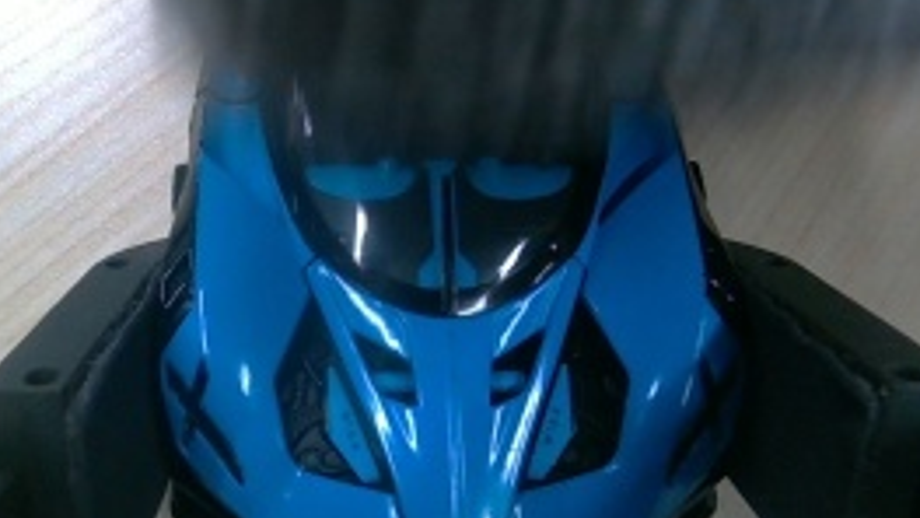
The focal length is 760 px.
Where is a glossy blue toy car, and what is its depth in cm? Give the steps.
Position in the image: (453, 344)
Endpoints: (162, 352), (739, 381)
Span in pixels = √((739 − 162)² + (381 − 352)²) = 578 px
Physical span ≈ 5.9 cm
Distance from the camera = focal length × physical span / span in pixels = 760 × 5.9 / 578 = 7.8 cm
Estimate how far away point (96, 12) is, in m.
0.143
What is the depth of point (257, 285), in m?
0.079
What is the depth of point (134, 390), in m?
0.073
